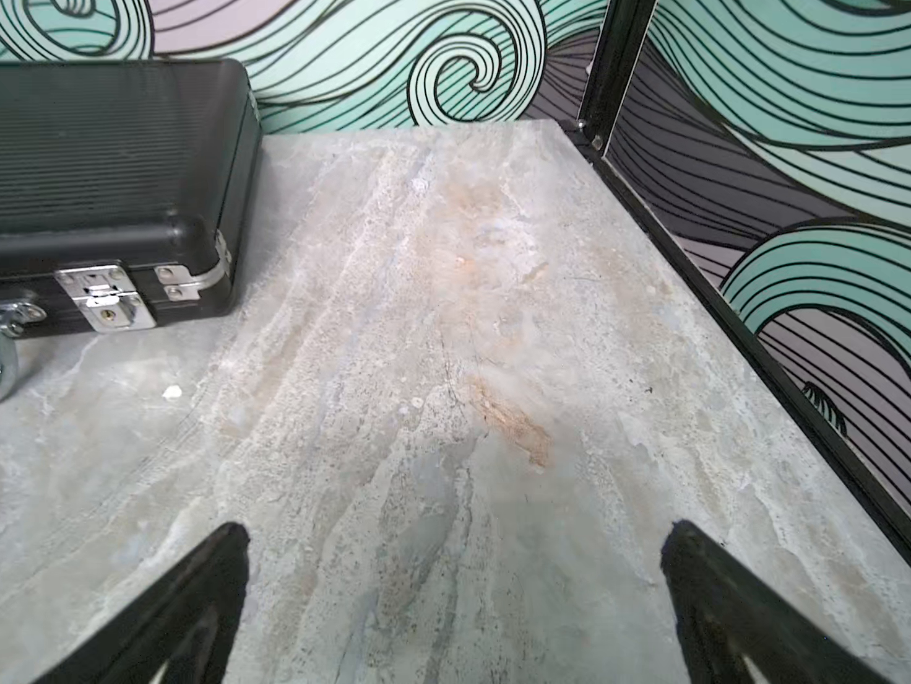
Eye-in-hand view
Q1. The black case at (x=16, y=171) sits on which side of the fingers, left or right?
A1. left

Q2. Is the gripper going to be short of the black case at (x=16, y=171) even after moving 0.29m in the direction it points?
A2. no

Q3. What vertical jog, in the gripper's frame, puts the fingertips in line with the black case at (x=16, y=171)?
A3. up: 0.052m

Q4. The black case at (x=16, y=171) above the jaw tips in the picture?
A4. yes

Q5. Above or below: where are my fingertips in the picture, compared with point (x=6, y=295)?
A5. below

